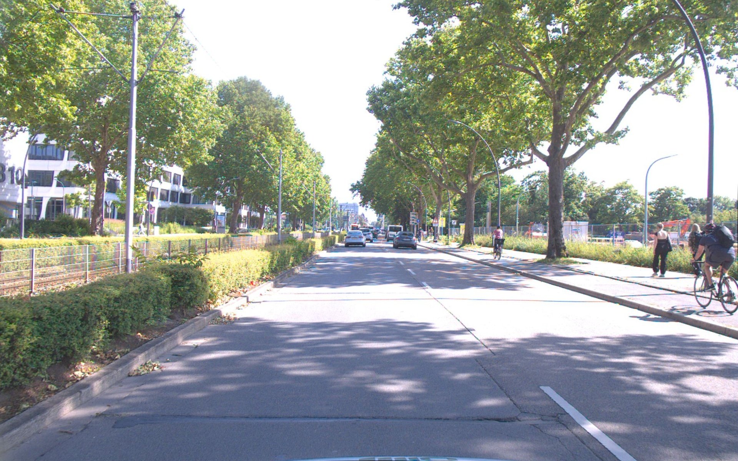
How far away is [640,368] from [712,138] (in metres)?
10.8

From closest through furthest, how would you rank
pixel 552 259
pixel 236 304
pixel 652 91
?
1. pixel 236 304
2. pixel 552 259
3. pixel 652 91

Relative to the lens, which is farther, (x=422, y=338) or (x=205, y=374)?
(x=422, y=338)

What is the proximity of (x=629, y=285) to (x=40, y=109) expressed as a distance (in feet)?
100

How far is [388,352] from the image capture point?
7.89 m

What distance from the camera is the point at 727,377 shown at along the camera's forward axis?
6.96 meters

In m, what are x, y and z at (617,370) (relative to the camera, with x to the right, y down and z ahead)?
(2.78, 1.57, 7.11)

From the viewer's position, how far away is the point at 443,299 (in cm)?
1412

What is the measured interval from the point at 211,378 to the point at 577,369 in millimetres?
4091

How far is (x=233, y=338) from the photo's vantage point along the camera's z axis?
29.2ft

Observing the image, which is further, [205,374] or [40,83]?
[40,83]

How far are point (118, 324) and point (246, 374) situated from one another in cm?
164

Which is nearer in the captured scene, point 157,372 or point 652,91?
point 157,372

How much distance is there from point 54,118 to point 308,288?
80.5 ft

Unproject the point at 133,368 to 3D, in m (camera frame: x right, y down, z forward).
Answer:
(-2.57, 1.44, 6.62)

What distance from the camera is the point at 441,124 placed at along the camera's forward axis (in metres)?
47.0

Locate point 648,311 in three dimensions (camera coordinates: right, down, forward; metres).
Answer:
(5.86, 1.73, 13.29)

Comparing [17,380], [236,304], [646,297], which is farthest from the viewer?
[646,297]

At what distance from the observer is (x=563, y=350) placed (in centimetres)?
821

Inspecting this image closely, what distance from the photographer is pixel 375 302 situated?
1341 cm

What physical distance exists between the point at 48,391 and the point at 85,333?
0.70 metres

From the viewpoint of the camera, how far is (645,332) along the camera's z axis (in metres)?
10.2

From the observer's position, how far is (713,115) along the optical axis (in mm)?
15719
